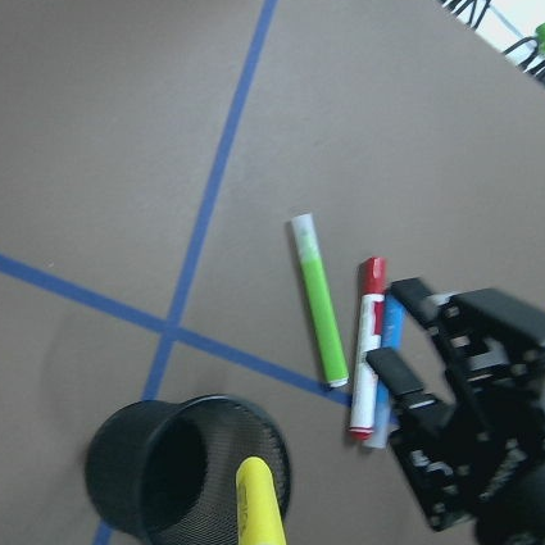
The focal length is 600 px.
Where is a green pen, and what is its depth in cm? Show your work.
Pixel: (328, 340)
Endpoints: (300, 216), (339, 386)
Apparent span = √((339 − 300)² + (386 − 216)²) = 174 px
Physical span ≈ 13.4 cm
Depth = focal length × physical span / apparent span = 600 × 13.4 / 174 = 46.2 cm
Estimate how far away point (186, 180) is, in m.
0.424
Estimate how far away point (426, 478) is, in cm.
32.2
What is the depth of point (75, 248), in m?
0.378
